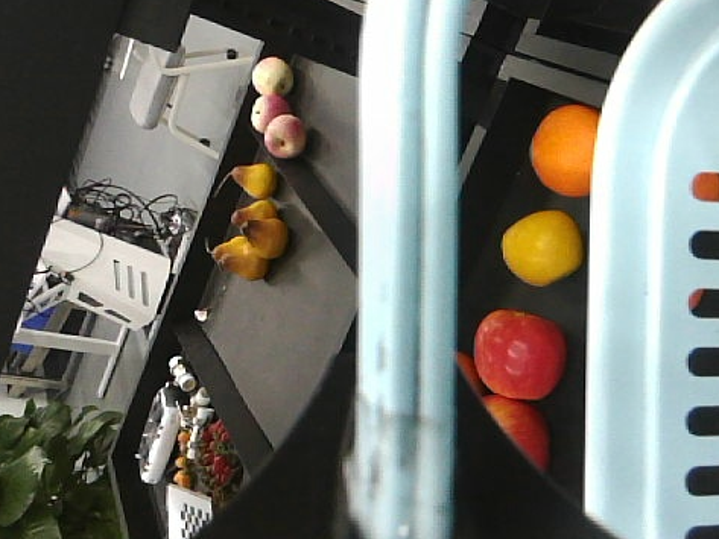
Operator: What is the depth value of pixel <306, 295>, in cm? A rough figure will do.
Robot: 132 cm
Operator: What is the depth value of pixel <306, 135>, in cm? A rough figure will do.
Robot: 143 cm
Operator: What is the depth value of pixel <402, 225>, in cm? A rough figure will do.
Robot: 8 cm
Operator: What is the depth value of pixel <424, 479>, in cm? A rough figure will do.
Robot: 10 cm
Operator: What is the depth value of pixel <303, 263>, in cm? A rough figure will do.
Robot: 135 cm
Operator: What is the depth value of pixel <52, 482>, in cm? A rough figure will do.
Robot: 254 cm
